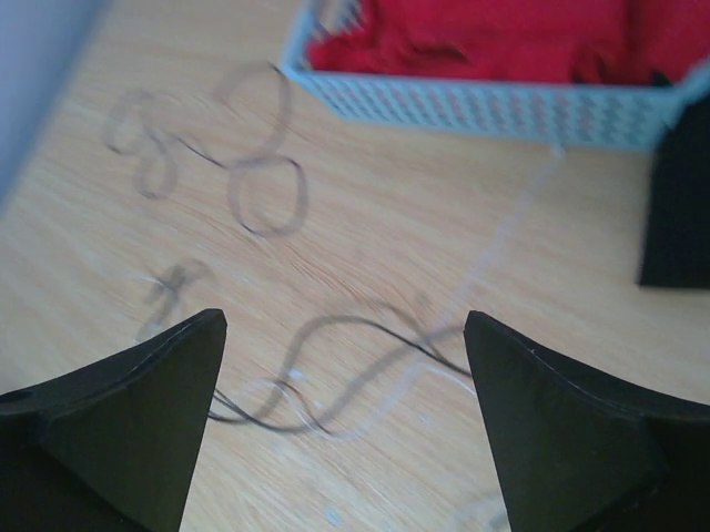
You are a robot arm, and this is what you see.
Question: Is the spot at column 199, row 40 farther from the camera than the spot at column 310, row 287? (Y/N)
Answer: Y.

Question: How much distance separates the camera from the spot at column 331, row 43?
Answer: 37.3 centimeters.

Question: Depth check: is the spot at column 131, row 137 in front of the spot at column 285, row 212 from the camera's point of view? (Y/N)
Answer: N.

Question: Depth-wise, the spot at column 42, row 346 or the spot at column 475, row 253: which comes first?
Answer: The spot at column 475, row 253.

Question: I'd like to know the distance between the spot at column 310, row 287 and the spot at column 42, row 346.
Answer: 38.3 centimeters.

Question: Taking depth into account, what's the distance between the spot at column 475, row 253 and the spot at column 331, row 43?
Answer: 21.7 centimeters.

